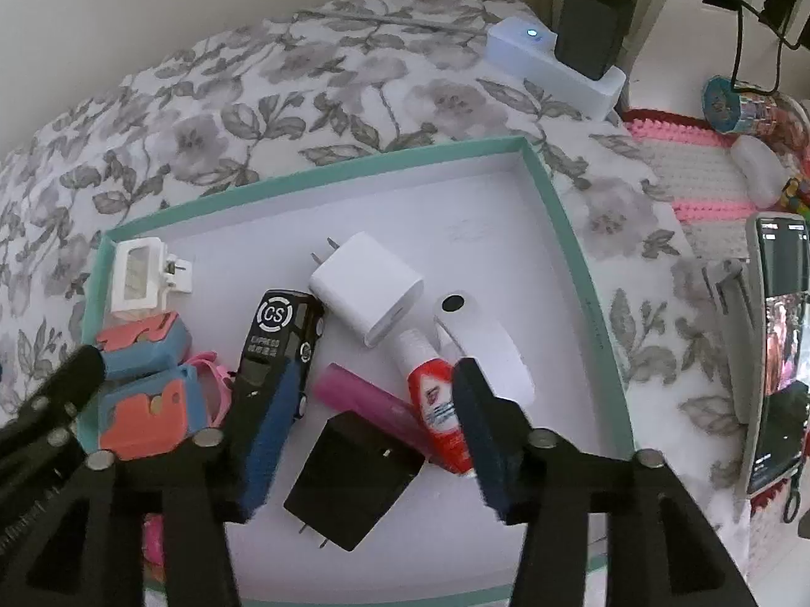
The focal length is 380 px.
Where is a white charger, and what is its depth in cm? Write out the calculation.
Location: (368, 287)
Opposite edges: (336, 316), (396, 255)
Size in the image = √((396 - 336)² + (316 - 255)²) = 86 px
Actual size ≈ 4.1 cm
Distance = focal length × actual size / size in the image = 380 × 4.1 / 86 = 18.1 cm
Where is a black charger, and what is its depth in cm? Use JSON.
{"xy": [349, 485], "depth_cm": 13.5}
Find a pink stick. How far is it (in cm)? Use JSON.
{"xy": [365, 405], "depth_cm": 17.2}
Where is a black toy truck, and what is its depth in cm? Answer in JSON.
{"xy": [281, 331], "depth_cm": 17.2}
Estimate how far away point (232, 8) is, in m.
0.380
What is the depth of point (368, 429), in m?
0.147
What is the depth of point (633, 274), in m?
0.188
